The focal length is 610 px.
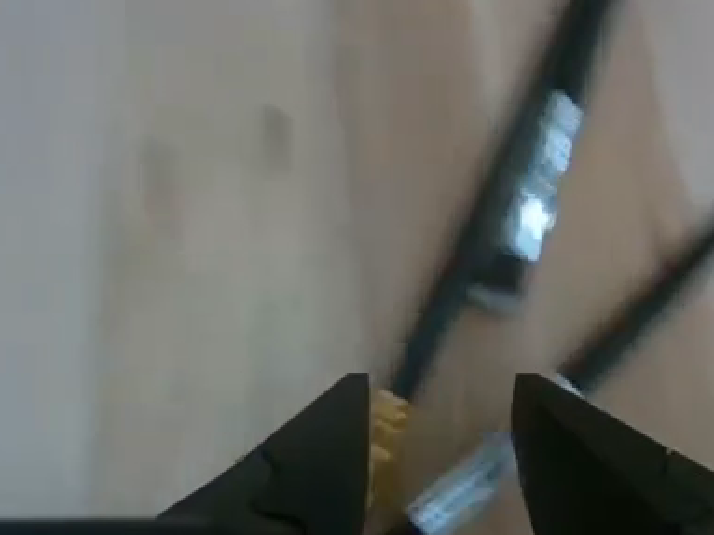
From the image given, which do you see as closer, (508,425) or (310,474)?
(310,474)

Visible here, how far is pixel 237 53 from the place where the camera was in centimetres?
14.6

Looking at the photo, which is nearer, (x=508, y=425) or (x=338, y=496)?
(x=338, y=496)

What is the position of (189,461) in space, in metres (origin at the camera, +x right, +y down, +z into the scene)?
(-0.032, 0.037, 0.115)

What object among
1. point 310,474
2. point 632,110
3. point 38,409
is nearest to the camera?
point 310,474

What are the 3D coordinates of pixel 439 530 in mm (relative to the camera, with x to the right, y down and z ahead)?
(15, 49, 110)

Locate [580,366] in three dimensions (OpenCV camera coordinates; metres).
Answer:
(0.046, 0.020, 0.120)

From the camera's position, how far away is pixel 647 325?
0.123 metres

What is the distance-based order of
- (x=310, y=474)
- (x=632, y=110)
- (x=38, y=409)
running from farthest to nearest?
1. (x=632, y=110)
2. (x=38, y=409)
3. (x=310, y=474)

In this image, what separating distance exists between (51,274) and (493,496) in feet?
0.325

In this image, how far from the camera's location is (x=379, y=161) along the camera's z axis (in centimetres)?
13.7

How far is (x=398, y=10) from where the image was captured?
0.499 ft

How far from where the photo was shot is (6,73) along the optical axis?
0.469 feet

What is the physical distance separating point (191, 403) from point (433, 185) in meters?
0.069

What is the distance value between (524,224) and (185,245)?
0.073 metres

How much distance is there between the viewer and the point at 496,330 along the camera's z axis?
124 millimetres

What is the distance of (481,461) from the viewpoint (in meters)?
0.115

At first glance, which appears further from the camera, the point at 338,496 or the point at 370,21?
the point at 370,21

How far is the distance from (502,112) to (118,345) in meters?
0.099

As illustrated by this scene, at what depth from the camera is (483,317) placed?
0.125 m

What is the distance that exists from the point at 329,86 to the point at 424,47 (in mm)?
26

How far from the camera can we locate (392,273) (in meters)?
0.128

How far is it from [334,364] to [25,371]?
0.060 meters
